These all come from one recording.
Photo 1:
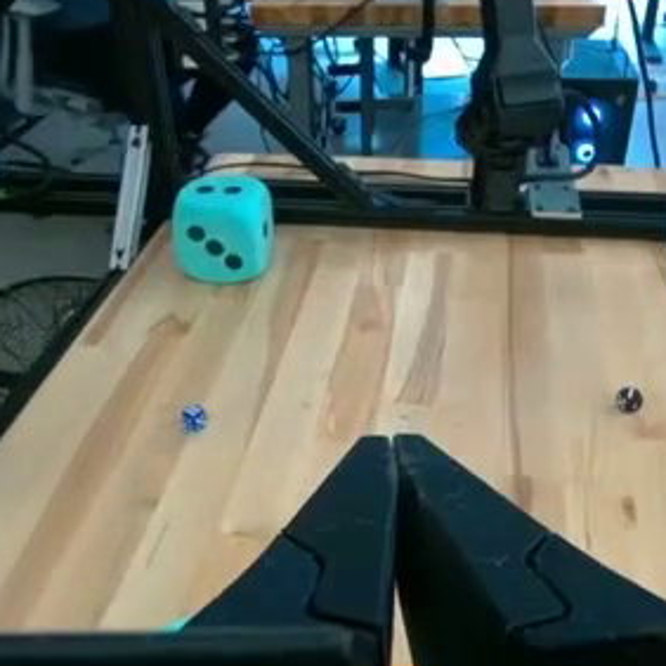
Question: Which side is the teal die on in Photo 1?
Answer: Left.

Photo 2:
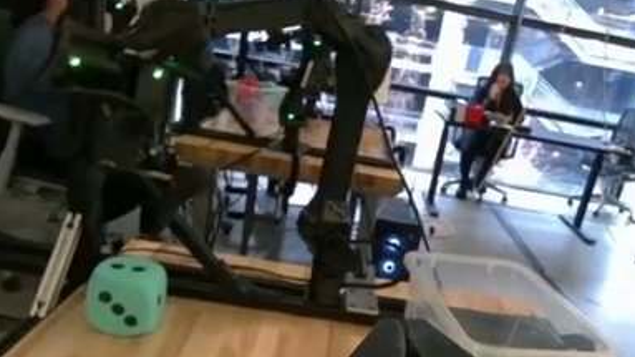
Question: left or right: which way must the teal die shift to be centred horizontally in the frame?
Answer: Right.

